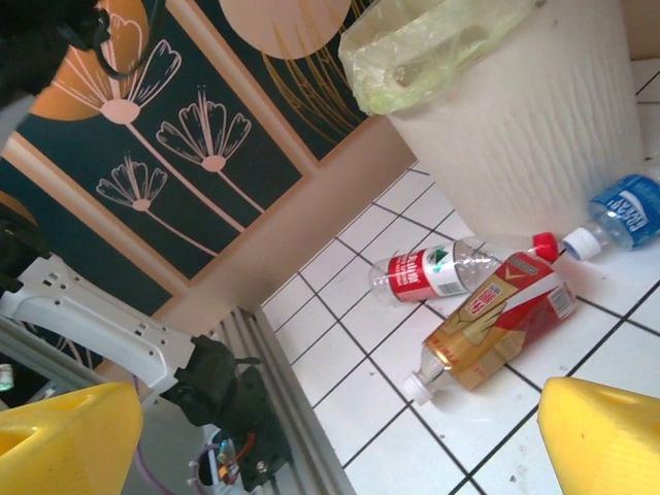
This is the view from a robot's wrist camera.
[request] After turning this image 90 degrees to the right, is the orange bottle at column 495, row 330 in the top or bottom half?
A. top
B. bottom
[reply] B
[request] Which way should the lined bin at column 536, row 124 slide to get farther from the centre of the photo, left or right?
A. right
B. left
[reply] A
